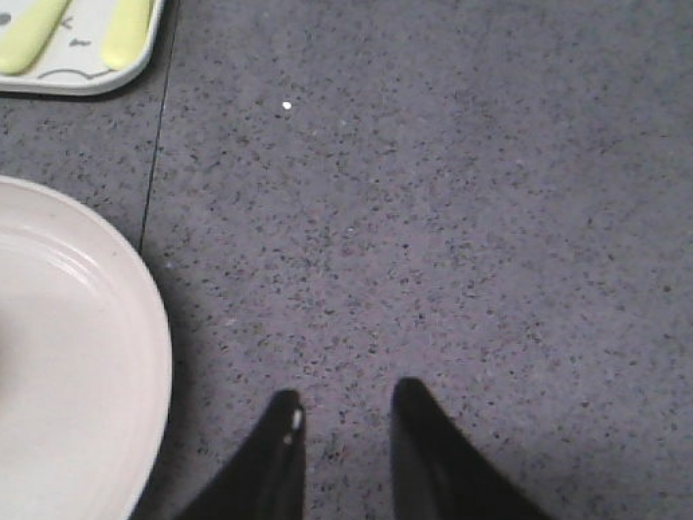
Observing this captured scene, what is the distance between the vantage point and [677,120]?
0.359 metres

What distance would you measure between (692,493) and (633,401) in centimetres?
3.9

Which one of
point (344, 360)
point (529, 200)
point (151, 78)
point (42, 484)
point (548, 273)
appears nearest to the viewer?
point (42, 484)

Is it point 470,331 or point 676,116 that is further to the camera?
point 676,116

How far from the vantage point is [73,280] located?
11.06 inches

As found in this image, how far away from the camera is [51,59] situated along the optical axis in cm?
35.0

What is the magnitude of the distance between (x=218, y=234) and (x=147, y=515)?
4.82 inches

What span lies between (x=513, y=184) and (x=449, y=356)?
10.1 cm

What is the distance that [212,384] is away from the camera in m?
0.267

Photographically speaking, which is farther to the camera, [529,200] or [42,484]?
[529,200]

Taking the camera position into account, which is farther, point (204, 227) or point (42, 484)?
point (204, 227)

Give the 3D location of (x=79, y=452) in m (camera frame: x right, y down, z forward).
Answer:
(-0.099, 0.071, 0.248)

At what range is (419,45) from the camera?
0.381m

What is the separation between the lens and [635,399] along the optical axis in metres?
0.273

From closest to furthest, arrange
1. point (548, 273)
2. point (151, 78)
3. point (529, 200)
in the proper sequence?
1. point (548, 273)
2. point (529, 200)
3. point (151, 78)

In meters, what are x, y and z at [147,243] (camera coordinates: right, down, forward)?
(-0.091, -0.007, 0.301)

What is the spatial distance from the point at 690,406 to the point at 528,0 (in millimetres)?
258

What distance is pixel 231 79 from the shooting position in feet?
1.172

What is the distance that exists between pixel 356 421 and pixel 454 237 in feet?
0.330

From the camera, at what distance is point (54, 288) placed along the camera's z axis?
11.03 inches

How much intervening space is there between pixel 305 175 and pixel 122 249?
99mm

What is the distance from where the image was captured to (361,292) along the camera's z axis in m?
0.292

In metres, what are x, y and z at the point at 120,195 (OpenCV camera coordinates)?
(-0.107, -0.031, 0.313)
